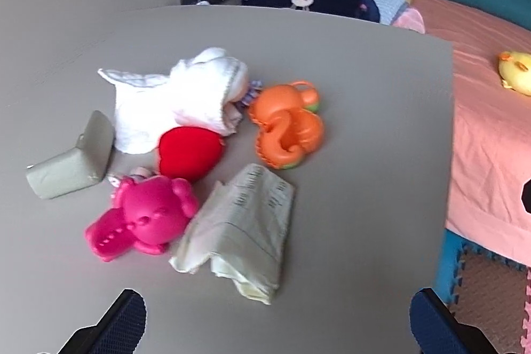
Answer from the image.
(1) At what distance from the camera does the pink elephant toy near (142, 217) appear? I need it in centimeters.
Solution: ~15.8 cm
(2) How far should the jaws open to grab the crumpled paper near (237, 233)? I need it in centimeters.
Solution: ~5.0 cm
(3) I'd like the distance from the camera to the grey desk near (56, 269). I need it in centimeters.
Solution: ~17.7 cm
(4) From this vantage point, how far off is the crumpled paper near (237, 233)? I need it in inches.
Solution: ~6.1 in
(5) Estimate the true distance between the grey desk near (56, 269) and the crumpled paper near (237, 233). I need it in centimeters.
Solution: ~13.1 cm
